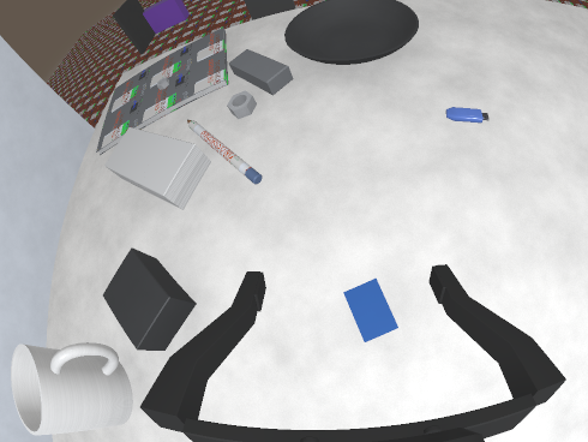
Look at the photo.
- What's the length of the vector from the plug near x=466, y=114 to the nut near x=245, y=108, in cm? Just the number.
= 21
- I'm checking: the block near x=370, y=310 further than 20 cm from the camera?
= No.
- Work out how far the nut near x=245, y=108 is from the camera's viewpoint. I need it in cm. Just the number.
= 28
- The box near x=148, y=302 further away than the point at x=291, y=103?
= No.
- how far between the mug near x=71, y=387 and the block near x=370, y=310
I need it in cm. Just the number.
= 23
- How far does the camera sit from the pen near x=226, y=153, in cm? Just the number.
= 26
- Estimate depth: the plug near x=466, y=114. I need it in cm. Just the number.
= 21
